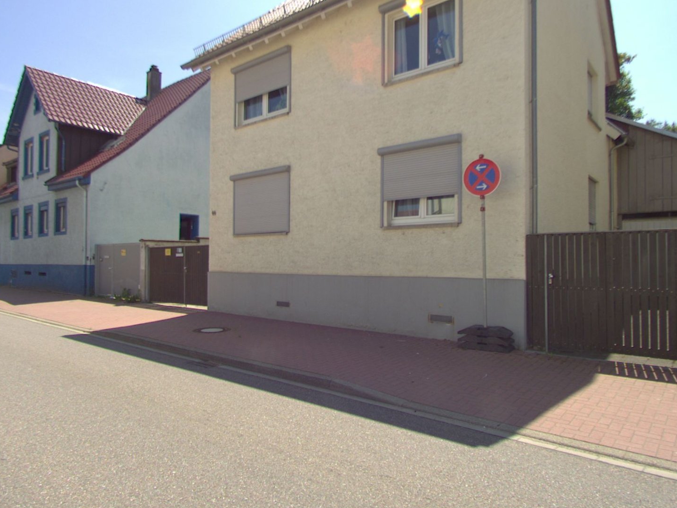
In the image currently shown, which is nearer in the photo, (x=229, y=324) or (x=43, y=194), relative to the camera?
(x=229, y=324)

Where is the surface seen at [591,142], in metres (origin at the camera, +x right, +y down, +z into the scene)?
(5.99, -2.57, 11.53)

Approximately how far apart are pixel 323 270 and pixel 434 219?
2.64 m

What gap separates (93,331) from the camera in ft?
32.7

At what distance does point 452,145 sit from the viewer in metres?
8.21

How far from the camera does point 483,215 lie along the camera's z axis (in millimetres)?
7904

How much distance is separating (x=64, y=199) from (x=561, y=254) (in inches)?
727

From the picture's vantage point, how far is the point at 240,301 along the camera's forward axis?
11.6 metres

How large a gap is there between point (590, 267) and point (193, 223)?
57.6 feet

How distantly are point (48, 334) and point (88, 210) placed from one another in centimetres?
873

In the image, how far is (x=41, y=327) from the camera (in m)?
10.6

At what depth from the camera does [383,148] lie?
9.04 metres

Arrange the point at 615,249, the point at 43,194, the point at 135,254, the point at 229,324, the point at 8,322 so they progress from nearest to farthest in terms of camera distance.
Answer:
1. the point at 615,249
2. the point at 229,324
3. the point at 8,322
4. the point at 135,254
5. the point at 43,194

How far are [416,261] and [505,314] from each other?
1795 millimetres

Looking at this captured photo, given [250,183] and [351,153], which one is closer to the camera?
[351,153]

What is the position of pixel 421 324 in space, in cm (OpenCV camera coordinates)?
(148, 123, 854)

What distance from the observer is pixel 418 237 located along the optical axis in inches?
341

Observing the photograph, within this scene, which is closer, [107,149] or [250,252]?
[250,252]

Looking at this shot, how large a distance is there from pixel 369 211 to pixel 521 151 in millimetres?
2986

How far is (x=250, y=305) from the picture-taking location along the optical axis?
11.4 m

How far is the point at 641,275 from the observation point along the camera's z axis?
21.8 feet

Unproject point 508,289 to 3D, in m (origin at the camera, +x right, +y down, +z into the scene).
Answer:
(2.68, 0.55, 7.61)

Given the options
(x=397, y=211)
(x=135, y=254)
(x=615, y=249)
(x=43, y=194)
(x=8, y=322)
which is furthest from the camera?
(x=43, y=194)
